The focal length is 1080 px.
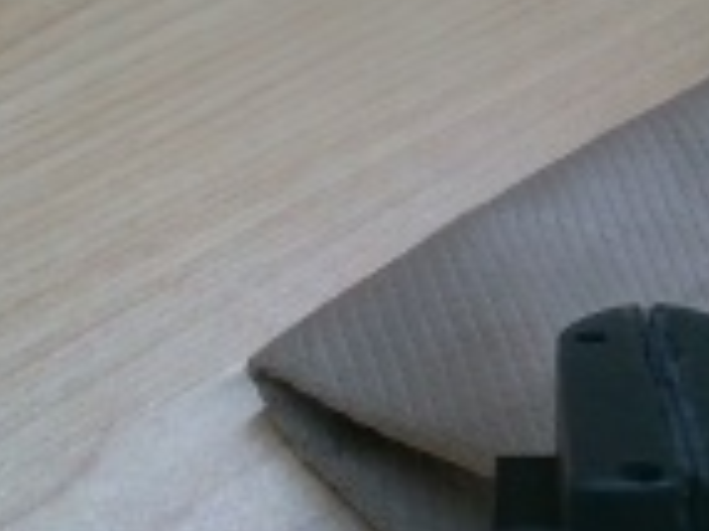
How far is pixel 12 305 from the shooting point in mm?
183

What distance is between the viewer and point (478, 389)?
14.6 centimetres

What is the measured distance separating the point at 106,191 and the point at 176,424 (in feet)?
0.158

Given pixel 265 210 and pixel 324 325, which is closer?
pixel 324 325

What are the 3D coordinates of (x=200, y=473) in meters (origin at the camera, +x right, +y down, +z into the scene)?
(-0.022, 0.031, 0.166)

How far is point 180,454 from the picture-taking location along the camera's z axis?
0.168m

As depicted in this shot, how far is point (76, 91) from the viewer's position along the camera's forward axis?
0.211 meters

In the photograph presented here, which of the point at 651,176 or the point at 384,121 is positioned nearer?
the point at 651,176

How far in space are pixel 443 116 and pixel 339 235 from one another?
37 millimetres

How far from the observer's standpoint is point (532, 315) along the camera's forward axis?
0.517 feet

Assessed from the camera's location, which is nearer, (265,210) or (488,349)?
(488,349)

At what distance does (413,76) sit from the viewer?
22.0 centimetres

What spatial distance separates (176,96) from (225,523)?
0.087 meters

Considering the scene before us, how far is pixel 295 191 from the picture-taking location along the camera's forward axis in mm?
200

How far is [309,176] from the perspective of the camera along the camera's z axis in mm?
203

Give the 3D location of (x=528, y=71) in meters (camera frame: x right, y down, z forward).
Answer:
(0.036, -0.040, 0.224)

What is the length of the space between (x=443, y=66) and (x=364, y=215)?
0.143ft

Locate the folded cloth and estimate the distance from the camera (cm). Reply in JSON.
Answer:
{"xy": [607, 240], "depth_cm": 16.8}
